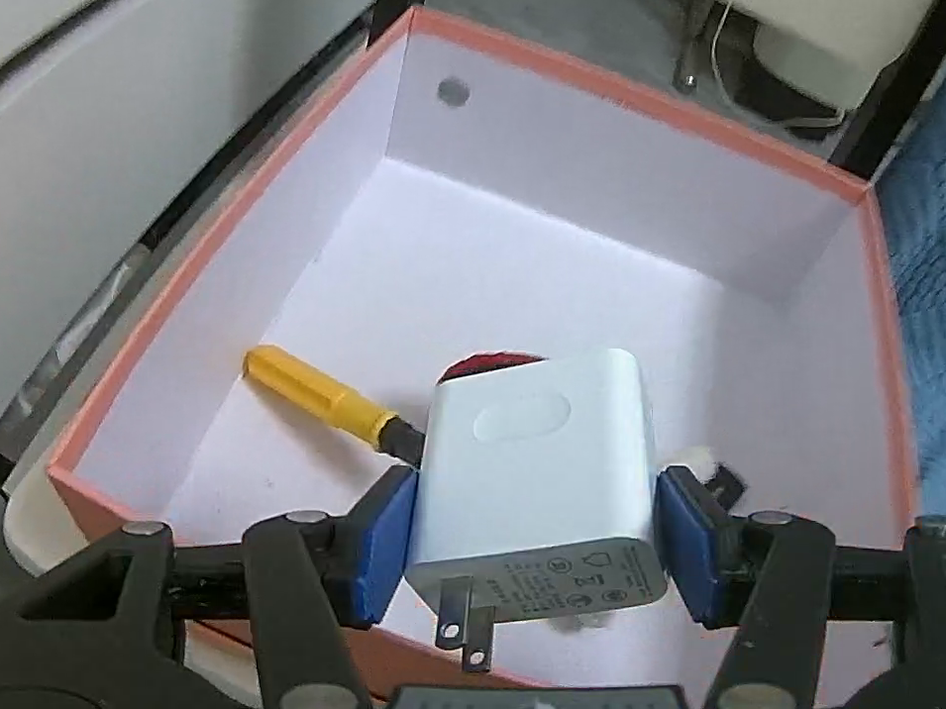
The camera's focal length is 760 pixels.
In the frame, the pink box at [888, 323] relative to the white wall charger is on the right.
Considering only the image's vertical axis, the way the pink box at [888, 323] lies from the white wall charger is up.
Pushing the white wall charger to the pink box at [888, 323] moves it, in depth from the camera, farther
